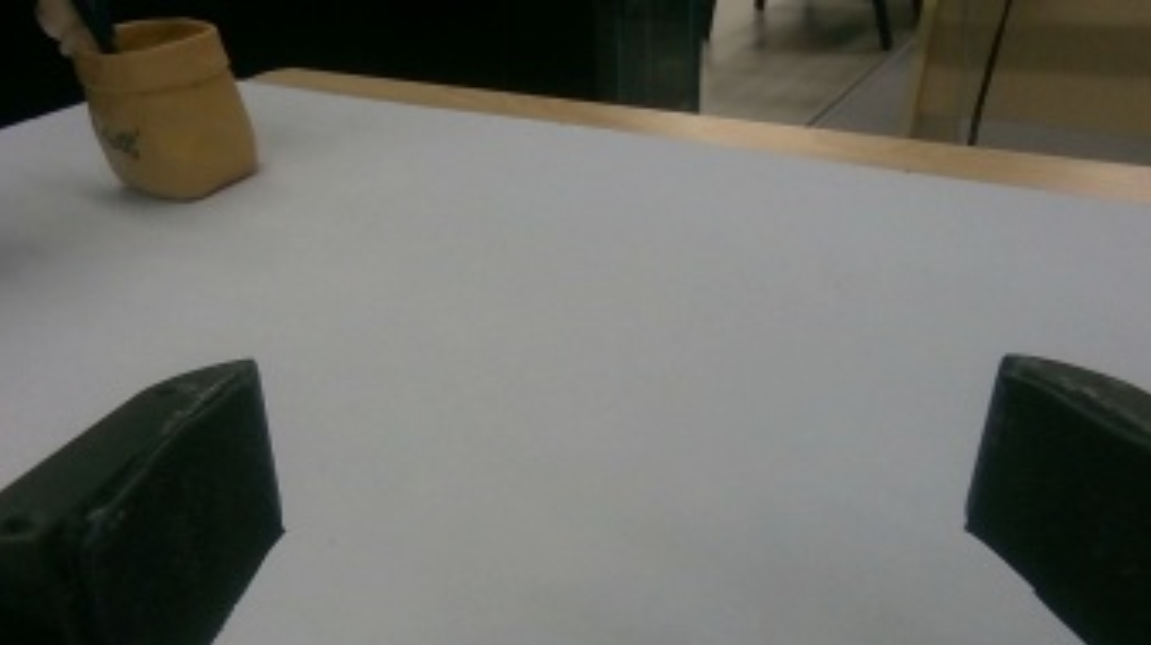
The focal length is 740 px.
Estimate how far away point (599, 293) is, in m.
0.29
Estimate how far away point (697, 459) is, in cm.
21.5
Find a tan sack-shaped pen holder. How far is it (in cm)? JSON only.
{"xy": [164, 96], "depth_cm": 37.2}
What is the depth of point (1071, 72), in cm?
124.6
